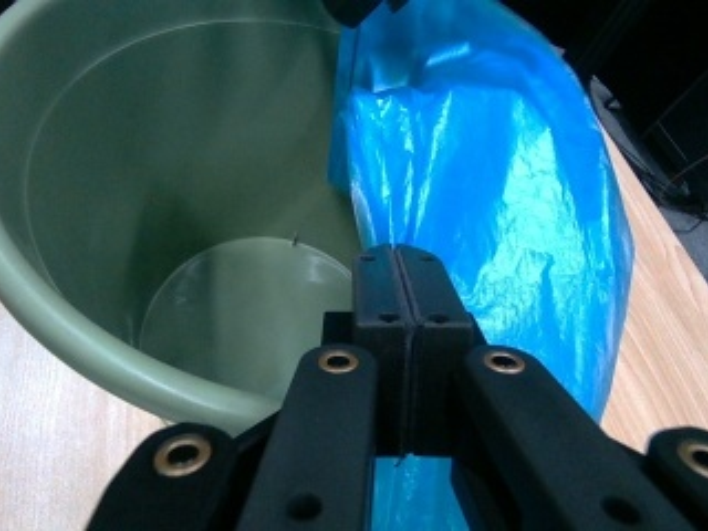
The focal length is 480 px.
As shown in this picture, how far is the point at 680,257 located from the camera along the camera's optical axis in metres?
0.477

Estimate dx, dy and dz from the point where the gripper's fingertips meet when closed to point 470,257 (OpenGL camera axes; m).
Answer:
(0.026, 0.009, -0.023)

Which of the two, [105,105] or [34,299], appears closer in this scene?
[34,299]

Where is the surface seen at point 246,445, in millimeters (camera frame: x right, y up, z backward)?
(-14, -24, -63)

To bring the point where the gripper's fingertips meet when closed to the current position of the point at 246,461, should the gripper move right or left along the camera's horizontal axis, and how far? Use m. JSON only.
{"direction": "left", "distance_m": 0.020}

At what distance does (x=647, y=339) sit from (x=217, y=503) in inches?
17.56

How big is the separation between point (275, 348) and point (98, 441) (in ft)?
0.378

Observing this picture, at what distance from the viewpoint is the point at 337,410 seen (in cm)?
6.1

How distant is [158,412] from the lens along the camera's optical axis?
0.345ft

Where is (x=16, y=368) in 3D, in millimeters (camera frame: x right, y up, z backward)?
(-200, -61, -279)

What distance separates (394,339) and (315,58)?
0.701ft

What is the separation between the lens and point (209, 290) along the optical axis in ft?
1.084

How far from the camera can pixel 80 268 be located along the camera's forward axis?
203 millimetres

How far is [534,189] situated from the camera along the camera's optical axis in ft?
0.486

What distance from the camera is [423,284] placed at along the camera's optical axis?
0.304 ft

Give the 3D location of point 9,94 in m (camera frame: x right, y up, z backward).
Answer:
(-0.109, 0.054, -0.149)

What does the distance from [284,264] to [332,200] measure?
6.5cm

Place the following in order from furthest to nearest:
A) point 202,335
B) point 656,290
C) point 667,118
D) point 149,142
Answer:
point 667,118 > point 656,290 > point 202,335 > point 149,142

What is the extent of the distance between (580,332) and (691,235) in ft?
5.563

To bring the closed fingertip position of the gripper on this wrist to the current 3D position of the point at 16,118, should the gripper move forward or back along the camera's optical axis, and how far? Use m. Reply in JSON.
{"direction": "forward", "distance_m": 0.040}

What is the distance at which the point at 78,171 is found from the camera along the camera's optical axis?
196mm

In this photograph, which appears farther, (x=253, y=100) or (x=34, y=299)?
(x=253, y=100)

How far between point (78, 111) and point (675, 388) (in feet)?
1.471

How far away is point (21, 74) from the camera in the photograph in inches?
6.09

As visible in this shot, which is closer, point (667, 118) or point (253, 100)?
point (253, 100)

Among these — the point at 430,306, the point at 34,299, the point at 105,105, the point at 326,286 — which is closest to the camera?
the point at 430,306

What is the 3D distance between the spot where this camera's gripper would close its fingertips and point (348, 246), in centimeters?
24.1
